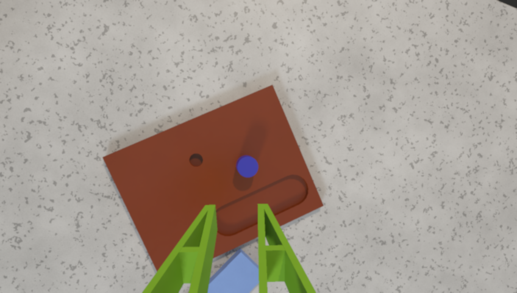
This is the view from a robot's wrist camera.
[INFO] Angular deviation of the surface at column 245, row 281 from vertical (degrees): 90°
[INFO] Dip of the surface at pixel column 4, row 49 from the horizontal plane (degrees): 0°
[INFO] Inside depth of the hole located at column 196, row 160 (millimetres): 6 mm
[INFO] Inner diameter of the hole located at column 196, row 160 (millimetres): 12 mm
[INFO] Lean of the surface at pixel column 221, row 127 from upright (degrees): 90°
